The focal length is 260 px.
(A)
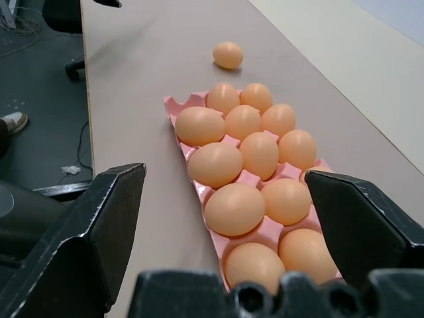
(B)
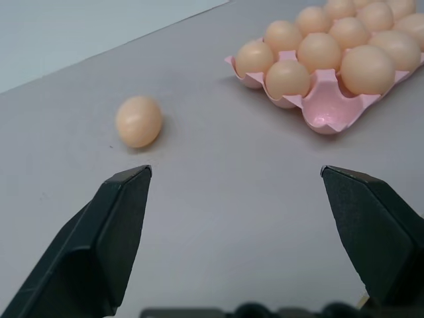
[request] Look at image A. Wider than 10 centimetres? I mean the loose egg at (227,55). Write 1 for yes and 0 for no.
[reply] 0
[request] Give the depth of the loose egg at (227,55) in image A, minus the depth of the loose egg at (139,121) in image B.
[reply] 18.0 centimetres.
